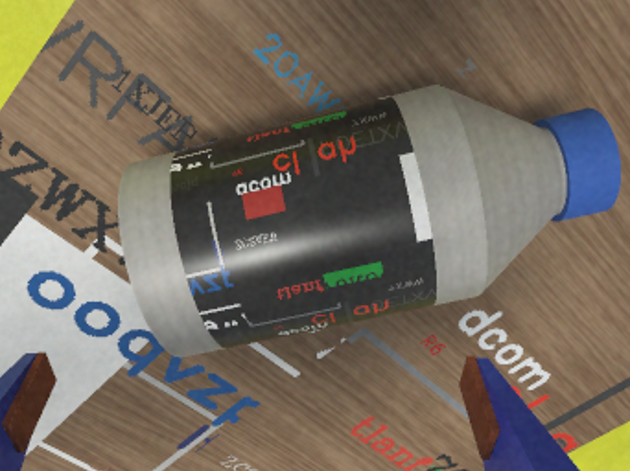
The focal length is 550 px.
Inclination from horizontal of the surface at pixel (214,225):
39°
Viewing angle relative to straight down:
30°
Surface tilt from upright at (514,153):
35°
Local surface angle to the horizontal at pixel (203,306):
2°
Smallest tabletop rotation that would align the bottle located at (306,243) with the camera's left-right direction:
12°
